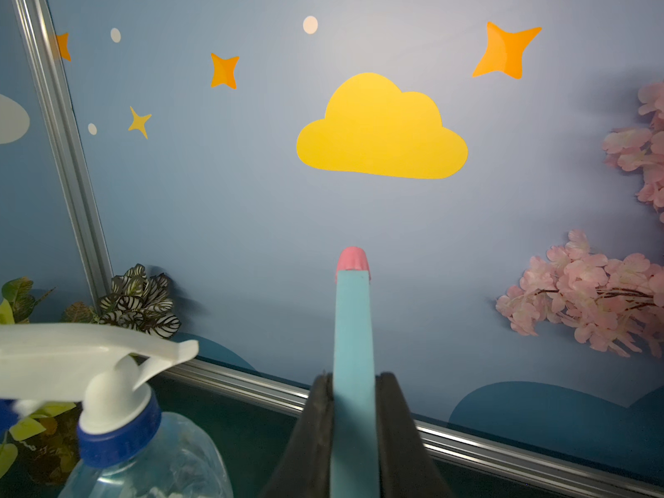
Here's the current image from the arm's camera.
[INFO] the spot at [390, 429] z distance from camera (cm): 7.3
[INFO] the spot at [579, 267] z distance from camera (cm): 35.8
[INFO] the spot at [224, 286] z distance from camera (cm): 58.9
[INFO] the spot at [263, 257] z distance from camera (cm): 53.6
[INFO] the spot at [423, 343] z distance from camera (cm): 49.2
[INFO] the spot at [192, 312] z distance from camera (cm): 64.1
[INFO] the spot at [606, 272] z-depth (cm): 35.1
